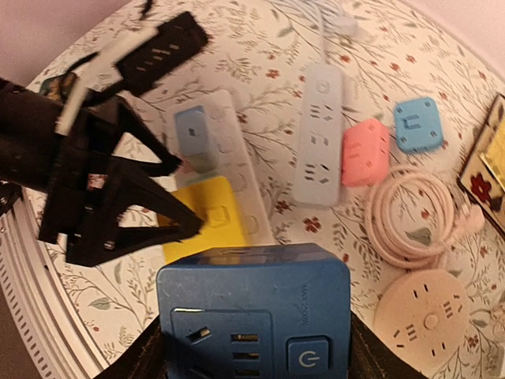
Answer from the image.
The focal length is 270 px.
> If the image is turned a quarter turn clockwise, does the yellow cube adapter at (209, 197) end up higher or lower than the white power strip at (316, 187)?
A) higher
B) lower
A
> Panning a tight window horizontally from the pink plug toward the blue charger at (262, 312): is that a pan to the left or right?
A) right
B) left
B
> When a scanner sweeps this picture from top to bottom, does it reach the yellow cube adapter earlier than the blue charger?
A) no
B) yes
B
> If the two objects switched spots, which would shift right in the camera's view, the pink plug or the yellow cube adapter?
A) the pink plug
B) the yellow cube adapter
B
> Were both items moved onto the same ray from the camera without changing their distances, which would be the occluded one, the yellow cube adapter or the blue charger?
A) the yellow cube adapter
B) the blue charger
A
> If this photo were rotated 180 degrees, which would then sit nearer the bottom edge, the blue charger or the white power strip?
A) the blue charger
B) the white power strip
B
